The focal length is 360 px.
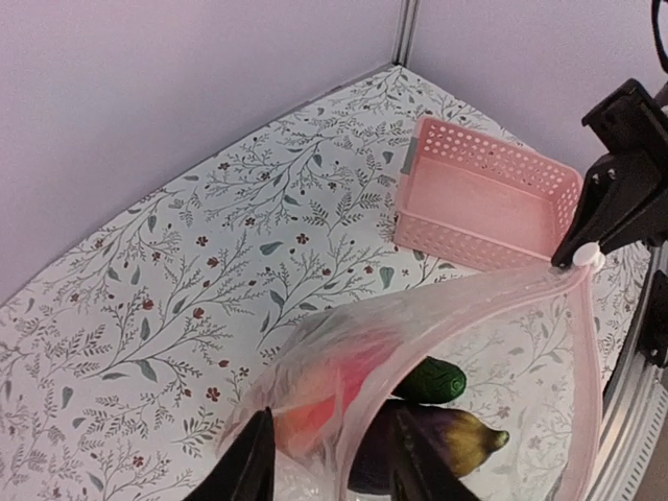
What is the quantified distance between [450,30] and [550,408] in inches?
29.40

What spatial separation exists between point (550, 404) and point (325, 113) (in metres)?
0.608

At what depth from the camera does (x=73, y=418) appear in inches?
13.09

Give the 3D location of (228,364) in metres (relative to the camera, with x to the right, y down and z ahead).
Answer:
(-0.121, 0.140, 0.392)

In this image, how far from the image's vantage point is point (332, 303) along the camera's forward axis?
0.441 meters

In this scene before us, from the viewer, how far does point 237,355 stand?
1.308ft

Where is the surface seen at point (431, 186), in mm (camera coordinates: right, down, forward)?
(162, -96, 551)

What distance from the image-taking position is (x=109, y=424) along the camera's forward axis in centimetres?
33.7

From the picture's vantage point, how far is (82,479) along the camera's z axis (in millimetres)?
293

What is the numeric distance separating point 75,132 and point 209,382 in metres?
0.362

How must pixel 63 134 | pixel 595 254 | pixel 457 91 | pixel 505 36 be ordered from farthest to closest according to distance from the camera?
pixel 457 91
pixel 505 36
pixel 63 134
pixel 595 254

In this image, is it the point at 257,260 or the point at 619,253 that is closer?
the point at 257,260

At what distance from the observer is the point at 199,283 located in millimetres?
446

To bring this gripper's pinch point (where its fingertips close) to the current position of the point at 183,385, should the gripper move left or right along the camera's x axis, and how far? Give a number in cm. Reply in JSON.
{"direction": "left", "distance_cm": 17.4}

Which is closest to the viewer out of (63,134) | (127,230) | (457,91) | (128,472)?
(128,472)

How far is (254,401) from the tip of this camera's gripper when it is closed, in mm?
305

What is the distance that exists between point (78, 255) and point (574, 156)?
0.932m

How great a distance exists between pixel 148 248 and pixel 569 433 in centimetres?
63.5

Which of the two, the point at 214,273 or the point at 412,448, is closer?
the point at 412,448

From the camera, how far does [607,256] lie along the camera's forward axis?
502 millimetres

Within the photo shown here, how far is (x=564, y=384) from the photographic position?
15.20 inches

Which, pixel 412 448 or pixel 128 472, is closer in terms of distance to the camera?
pixel 412 448

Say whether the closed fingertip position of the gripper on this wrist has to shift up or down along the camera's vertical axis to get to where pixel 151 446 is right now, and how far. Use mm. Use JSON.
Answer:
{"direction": "down", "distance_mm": 179}

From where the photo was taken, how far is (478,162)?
1.812 feet

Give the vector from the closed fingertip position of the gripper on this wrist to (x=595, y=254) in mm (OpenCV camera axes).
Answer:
(132, -48, 51)

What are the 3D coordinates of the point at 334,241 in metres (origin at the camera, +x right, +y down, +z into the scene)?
(0.005, -0.006, 0.489)

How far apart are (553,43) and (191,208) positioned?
2.339ft
